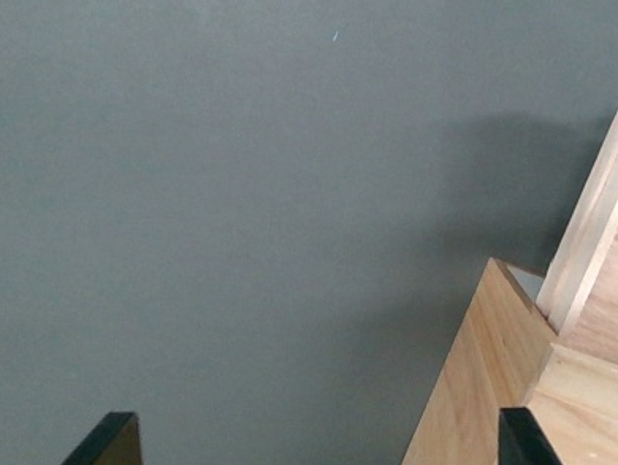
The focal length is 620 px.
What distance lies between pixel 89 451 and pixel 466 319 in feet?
1.654

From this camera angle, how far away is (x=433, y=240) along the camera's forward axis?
591 millimetres

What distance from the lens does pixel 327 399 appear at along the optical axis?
2.116 feet

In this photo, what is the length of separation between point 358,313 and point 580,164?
258 mm

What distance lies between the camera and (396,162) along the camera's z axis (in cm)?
57.4

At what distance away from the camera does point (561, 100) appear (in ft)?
1.787

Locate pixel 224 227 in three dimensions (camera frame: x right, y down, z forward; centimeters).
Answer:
(-8.1, -0.5, 60.7)

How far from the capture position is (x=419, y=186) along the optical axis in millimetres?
578

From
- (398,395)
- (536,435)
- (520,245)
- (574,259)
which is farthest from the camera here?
(398,395)

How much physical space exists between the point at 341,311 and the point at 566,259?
24.2 centimetres

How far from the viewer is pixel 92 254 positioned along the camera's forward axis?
0.627m

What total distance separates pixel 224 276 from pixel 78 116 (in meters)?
0.204

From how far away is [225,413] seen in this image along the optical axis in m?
0.660

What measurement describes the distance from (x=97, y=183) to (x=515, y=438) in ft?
1.785

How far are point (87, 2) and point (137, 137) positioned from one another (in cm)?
12.6

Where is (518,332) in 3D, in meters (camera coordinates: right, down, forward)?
(0.158, 0.075, 0.452)

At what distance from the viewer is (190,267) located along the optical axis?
24.43 inches

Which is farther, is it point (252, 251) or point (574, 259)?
point (252, 251)

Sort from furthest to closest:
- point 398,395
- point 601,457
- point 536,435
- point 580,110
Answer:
point 398,395
point 580,110
point 601,457
point 536,435

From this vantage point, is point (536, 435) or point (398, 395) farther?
point (398, 395)

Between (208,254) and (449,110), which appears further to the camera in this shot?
(208,254)

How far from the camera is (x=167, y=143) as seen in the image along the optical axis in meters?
0.590

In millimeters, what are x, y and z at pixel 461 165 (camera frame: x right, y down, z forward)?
(145, -63, 569)
